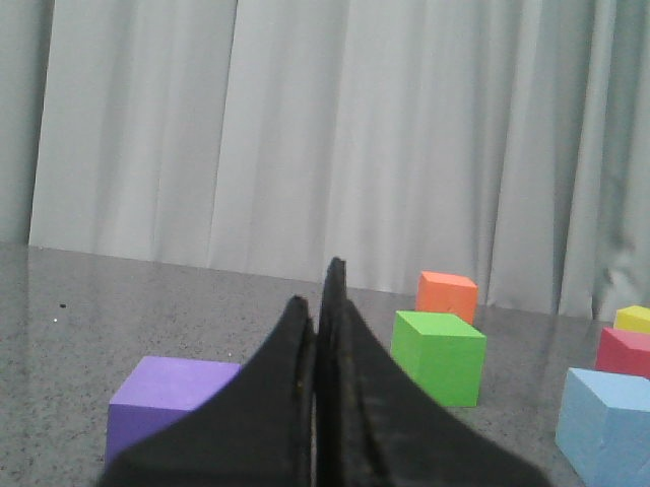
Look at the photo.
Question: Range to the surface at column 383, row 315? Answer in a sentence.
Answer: It's about 66.0 cm away.

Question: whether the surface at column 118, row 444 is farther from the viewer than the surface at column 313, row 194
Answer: no

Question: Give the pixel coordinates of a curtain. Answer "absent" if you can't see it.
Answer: column 335, row 131

